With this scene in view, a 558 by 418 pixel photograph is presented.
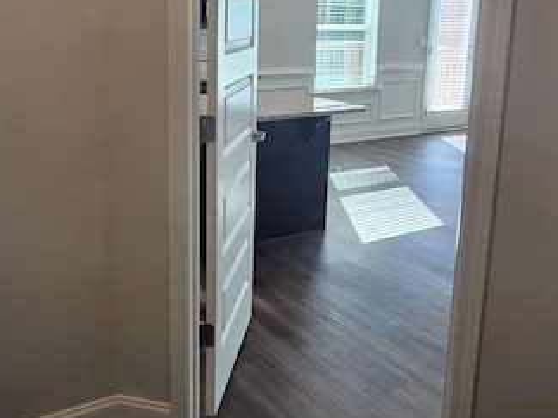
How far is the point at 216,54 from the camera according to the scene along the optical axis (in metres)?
1.86

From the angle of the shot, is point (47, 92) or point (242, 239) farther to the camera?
point (242, 239)

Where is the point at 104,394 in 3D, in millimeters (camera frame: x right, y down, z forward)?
(-623, 651, 2106)

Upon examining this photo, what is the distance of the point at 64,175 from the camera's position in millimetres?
1795

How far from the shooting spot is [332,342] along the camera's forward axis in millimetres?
2880

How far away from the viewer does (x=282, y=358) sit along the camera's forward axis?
2.72m

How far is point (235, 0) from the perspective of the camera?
2073mm

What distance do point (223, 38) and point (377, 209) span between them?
3049 mm

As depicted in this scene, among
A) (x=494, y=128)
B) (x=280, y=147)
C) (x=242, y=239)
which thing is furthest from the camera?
(x=280, y=147)

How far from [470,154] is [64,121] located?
47.3 inches

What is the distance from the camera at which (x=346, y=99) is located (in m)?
6.93

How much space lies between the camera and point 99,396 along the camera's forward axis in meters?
2.10

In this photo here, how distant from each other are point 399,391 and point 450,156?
177 inches

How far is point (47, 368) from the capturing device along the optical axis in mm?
1953

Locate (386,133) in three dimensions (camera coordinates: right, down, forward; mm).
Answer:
(1307, -955, 7418)

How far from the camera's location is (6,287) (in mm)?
1787

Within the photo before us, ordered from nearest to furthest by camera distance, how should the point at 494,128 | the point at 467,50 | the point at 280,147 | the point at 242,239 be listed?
the point at 494,128
the point at 242,239
the point at 280,147
the point at 467,50

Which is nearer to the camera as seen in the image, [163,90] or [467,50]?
[163,90]

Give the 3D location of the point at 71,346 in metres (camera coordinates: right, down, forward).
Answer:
(-0.71, 0.46, 1.98)

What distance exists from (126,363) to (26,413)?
1.17 ft

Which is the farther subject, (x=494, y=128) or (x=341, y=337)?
(x=341, y=337)

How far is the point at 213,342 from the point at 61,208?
735mm

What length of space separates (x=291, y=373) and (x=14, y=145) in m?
1.53
